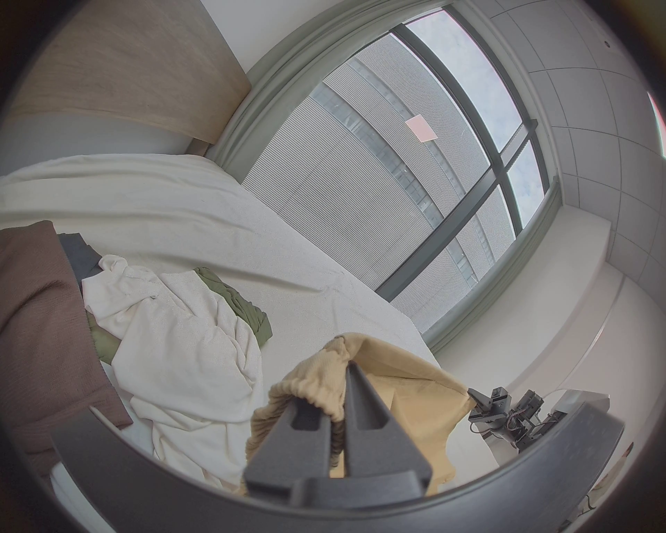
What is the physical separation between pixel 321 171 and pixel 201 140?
0.73 meters

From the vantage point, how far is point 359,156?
3.470 ft

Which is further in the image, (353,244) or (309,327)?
(353,244)

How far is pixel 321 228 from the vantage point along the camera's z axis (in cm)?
121.3

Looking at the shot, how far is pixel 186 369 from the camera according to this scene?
0.13 metres

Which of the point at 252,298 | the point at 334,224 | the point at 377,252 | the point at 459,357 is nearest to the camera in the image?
the point at 252,298

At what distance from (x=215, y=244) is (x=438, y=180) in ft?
4.96

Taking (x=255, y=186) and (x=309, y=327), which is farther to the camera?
(x=255, y=186)

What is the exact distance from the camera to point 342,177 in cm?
110.0

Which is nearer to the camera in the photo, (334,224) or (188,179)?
(188,179)

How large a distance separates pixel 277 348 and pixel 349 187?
109.5cm

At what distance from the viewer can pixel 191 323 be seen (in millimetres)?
175

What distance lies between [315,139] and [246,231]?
0.82 m

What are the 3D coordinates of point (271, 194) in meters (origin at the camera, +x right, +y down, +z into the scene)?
(-0.382, -0.457, 1.057)

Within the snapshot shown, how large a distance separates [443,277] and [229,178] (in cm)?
177.4

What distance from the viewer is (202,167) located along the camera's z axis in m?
0.63

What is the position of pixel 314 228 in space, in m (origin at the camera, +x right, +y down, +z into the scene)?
(-0.123, -0.255, 1.204)

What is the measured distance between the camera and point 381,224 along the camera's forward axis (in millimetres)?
1288

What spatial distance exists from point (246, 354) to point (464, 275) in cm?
192.2

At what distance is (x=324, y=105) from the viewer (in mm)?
880

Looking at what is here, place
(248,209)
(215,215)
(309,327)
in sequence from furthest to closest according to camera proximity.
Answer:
(248,209) → (215,215) → (309,327)

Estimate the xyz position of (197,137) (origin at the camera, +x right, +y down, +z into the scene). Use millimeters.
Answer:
(-629, -599, 595)

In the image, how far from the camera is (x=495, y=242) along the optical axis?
4.670 feet
